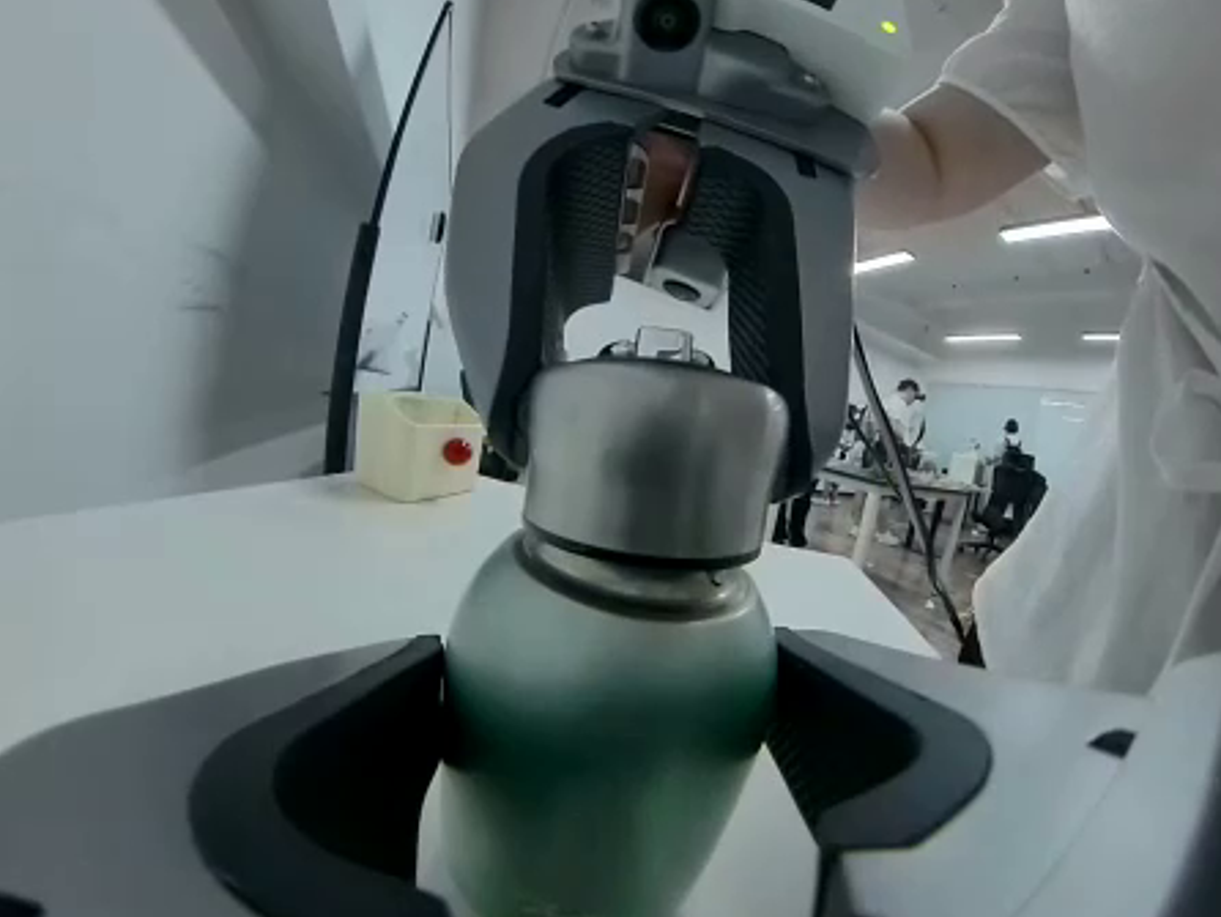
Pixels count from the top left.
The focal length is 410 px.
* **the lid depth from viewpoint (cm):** 7.4
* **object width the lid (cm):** 5.1
